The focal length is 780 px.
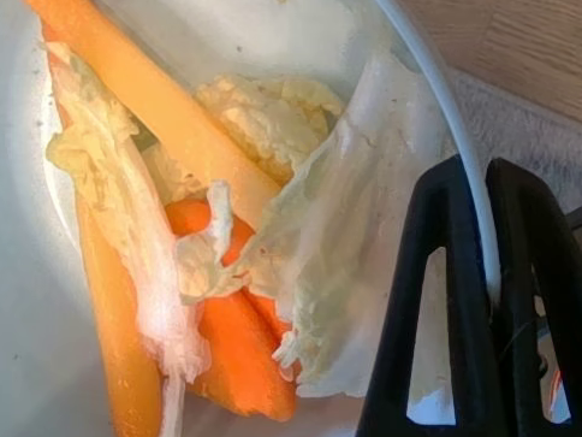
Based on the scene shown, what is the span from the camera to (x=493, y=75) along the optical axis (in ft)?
2.47

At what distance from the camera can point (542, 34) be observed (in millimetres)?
727

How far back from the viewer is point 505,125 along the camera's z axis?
29.95 inches

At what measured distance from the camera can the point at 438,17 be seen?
2.473 ft

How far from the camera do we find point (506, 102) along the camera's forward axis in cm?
75.5
